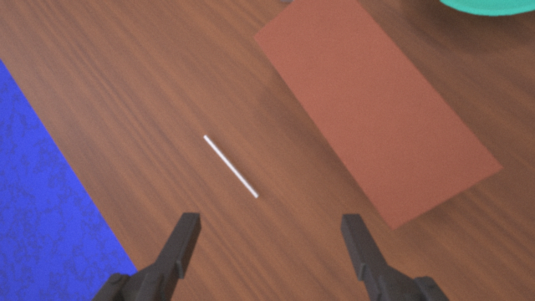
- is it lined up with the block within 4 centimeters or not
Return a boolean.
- False
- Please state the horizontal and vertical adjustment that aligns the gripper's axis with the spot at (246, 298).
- Left by 2.0 centimeters, down by 10.4 centimeters.
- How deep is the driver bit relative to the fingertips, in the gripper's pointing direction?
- 7.9 centimeters.
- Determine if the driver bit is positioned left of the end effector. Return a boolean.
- True
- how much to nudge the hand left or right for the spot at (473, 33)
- Right by 13.3 centimeters.
